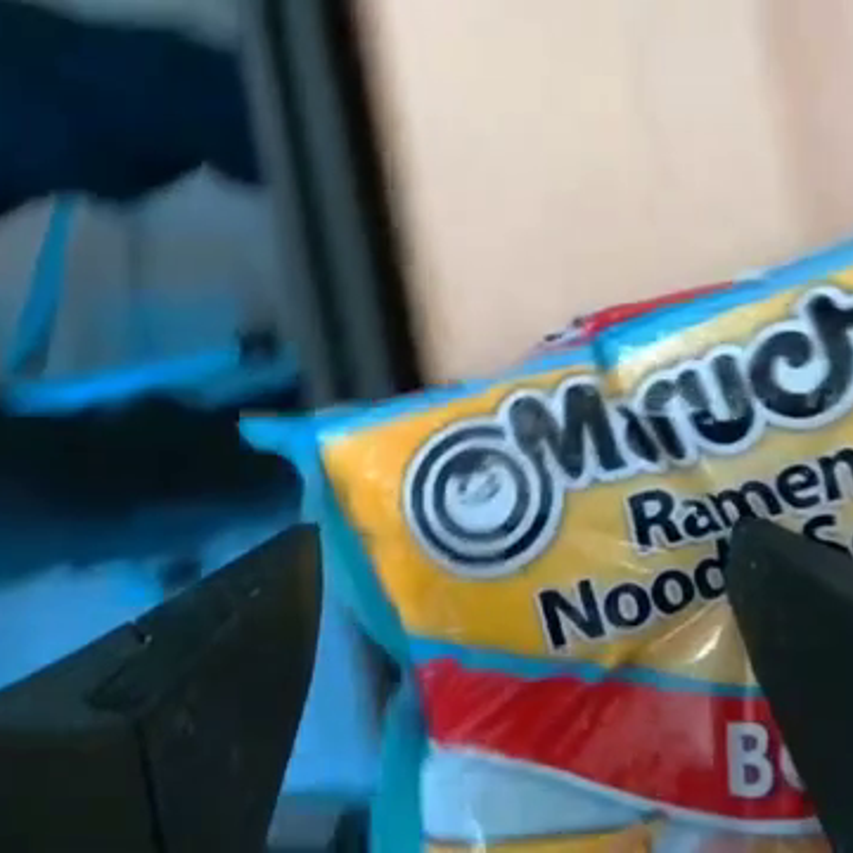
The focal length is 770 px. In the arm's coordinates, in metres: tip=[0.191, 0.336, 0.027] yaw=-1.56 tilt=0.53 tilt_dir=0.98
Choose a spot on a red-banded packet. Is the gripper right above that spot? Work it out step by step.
Red-banded packet: pixel (778, 475)
Spot straight below the gripper: (539, 557)
Offset right in the picture ≈ 0.031 m
Offset up in the picture ≈ 0.013 m
Picture right, in the arm's axes = (cos(yaw), sin(yaw)) = (cos(-1.56), sin(-1.56)) = (0.011, -1.000)
Picture up, in the arm's axes = (-sin(yaw), cos(yaw)) = (1.000, 0.011)
Move = offset right × picture right + offset up × picture up = 0.031 × (0.011, -1.000) + 0.013 × (1.000, 0.011) = (0.013, -0.031) m
Target = tip + move = (0.191, 0.336) + (0.013, -0.031) = (0.204, 0.305) m
Distance to move = √(0.013² + (-0.031)²) = 0.034 m
Lined up (within 0.02 m)? 0.034 ≥ 0.02, so no
